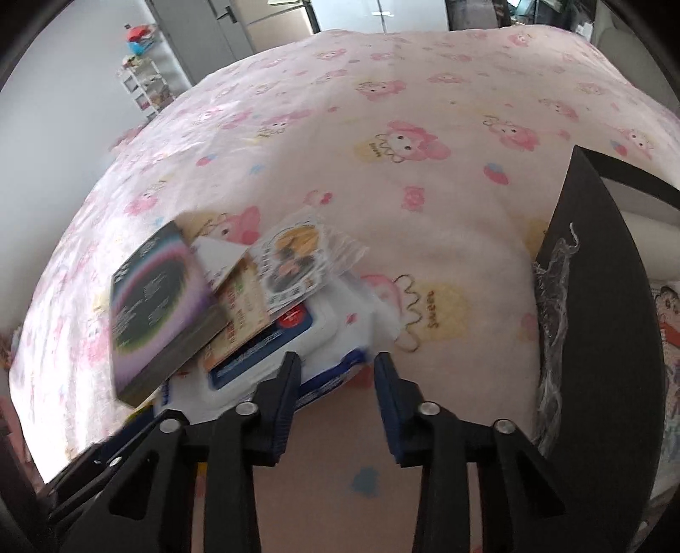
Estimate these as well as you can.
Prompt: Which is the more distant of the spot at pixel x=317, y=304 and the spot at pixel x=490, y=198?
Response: the spot at pixel x=490, y=198

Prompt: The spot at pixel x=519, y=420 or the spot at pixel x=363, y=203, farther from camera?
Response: the spot at pixel x=363, y=203

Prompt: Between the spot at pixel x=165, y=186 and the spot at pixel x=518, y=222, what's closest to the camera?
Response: the spot at pixel x=518, y=222

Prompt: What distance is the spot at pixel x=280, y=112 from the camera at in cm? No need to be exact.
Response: 34 cm

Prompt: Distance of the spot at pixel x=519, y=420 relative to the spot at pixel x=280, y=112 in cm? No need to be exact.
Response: 47 cm

